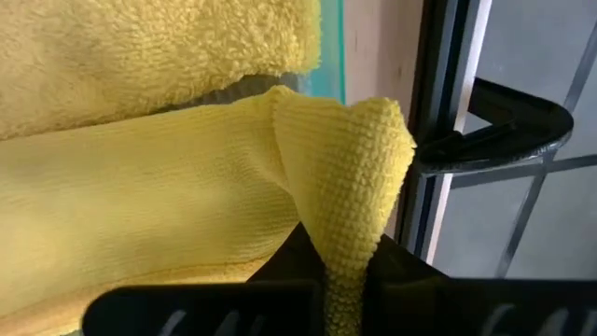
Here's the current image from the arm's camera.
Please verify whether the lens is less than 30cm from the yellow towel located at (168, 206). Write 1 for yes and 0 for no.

1

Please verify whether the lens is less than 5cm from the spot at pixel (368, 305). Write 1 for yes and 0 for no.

0

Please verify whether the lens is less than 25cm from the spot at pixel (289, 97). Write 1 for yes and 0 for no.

1

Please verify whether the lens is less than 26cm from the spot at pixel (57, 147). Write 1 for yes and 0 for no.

1

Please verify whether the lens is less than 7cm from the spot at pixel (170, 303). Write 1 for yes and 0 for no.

1

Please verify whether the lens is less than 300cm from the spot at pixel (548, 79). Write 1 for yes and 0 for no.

1

